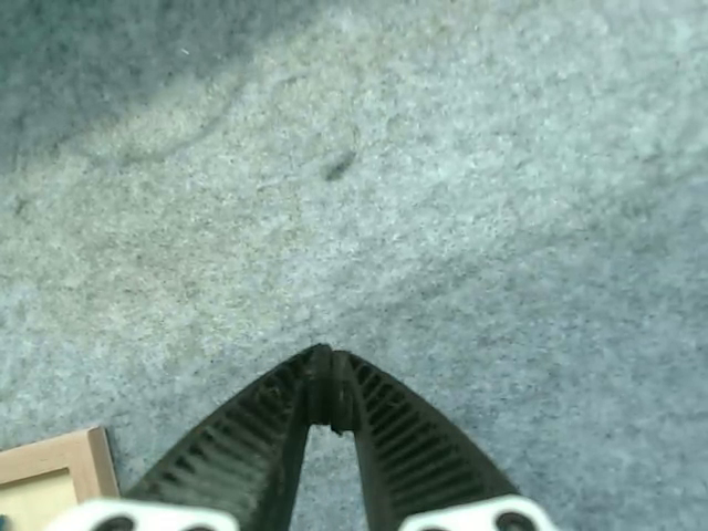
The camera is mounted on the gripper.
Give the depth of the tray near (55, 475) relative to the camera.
17.6 cm
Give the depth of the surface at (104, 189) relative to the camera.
18.4 cm
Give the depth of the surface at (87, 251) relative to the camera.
18.3 cm
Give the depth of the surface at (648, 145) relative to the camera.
15.8 cm
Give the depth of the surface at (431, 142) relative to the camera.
16.8 cm
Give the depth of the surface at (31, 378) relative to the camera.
18.3 cm
